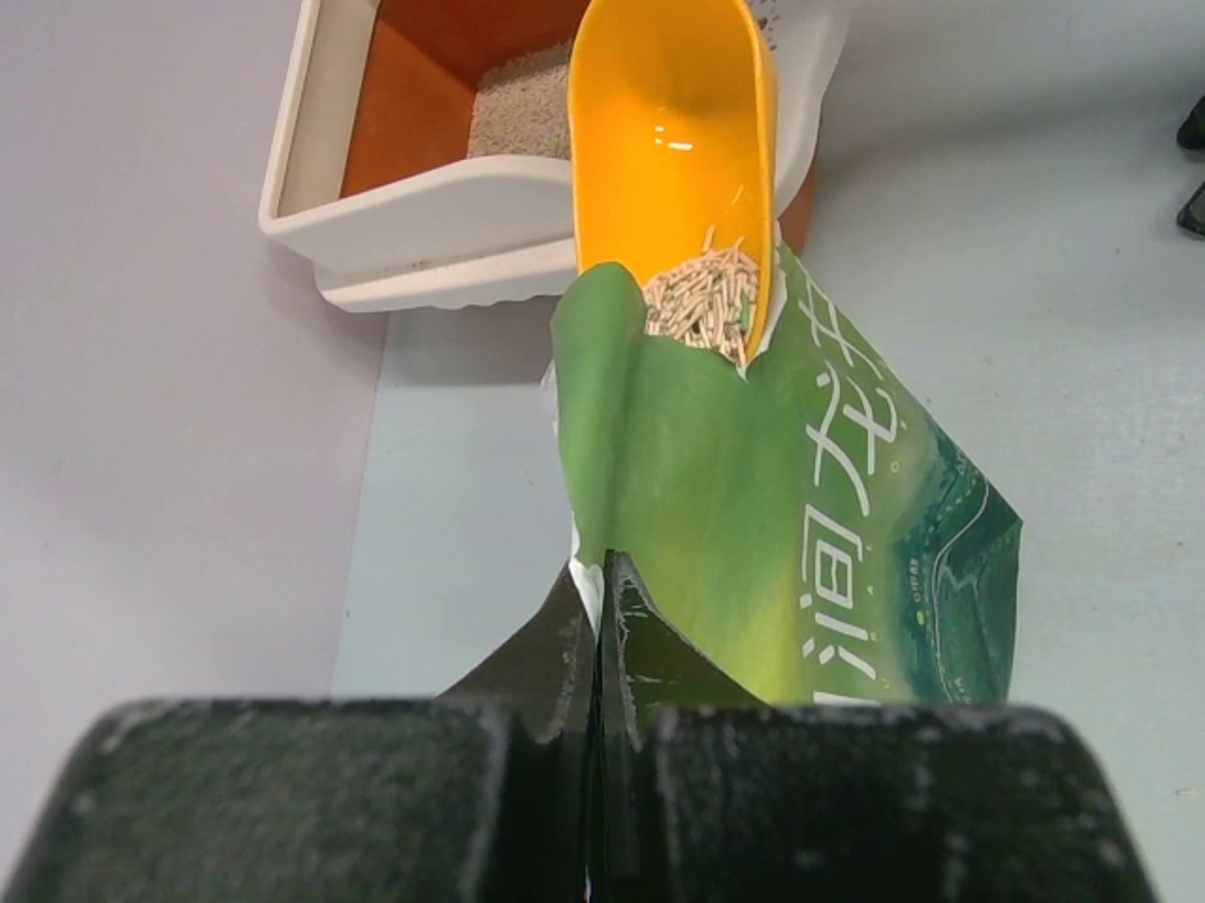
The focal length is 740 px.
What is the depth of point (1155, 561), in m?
0.32
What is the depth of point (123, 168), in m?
0.48
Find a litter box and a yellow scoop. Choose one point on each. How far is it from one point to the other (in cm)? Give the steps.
Litter box: pixel (403, 221), depth ≈ 42.1 cm
Yellow scoop: pixel (671, 76), depth ≈ 19.3 cm
Gap across the image ≈ 13.9 cm
Depth gap = 42.1 - 19.3 = 22.8 cm
Total distance = √(gap across the image² + depth gap²) = √(13.9² + 22.8²) = 26.7 cm
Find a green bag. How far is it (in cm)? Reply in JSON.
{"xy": [804, 525], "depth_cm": 19.3}
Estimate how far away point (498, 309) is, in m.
0.58
